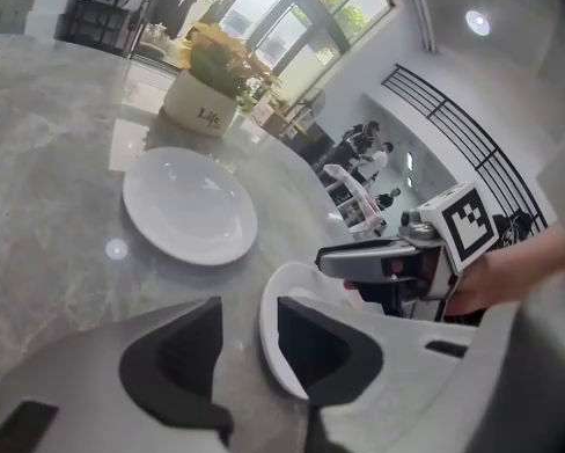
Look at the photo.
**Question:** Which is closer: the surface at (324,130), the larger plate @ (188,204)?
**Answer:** larger plate @ (188,204)

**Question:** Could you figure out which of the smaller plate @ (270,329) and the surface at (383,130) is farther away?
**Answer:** surface at (383,130)

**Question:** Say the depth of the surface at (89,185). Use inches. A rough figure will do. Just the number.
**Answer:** 4

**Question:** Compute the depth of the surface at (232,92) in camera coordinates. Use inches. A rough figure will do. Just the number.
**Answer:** 9

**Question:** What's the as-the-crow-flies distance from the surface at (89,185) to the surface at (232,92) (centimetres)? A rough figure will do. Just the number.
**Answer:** 24

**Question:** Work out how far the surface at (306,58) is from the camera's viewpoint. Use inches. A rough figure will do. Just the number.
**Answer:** 107

